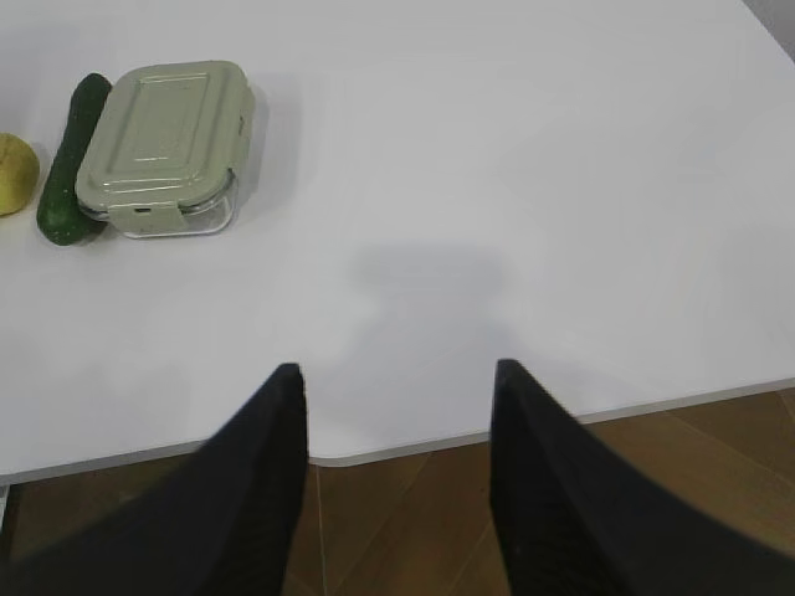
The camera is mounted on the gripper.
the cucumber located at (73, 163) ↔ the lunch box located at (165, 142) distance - 7.8 cm.
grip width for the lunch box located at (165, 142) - 10.9 cm.
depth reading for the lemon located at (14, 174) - 45.0 cm.
